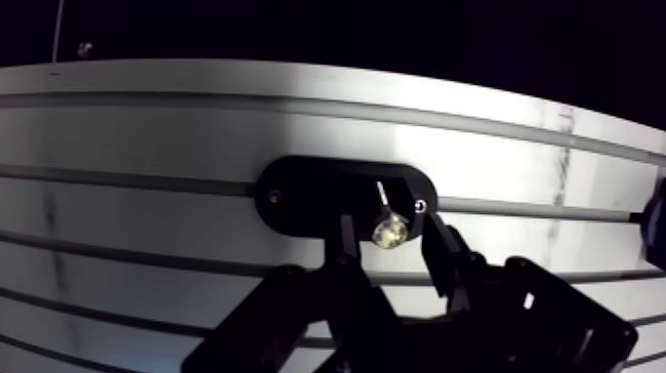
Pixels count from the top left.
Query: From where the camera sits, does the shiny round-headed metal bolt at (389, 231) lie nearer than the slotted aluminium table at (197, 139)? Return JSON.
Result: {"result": true}
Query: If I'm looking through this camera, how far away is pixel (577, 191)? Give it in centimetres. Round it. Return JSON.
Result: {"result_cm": 24}
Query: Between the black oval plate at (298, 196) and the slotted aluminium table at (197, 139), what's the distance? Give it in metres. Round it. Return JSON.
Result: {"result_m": 0.07}
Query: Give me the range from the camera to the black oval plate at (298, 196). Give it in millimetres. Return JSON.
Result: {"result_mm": 215}
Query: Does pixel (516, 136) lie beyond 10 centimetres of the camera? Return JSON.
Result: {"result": true}
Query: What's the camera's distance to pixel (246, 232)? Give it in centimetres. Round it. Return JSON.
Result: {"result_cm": 23}
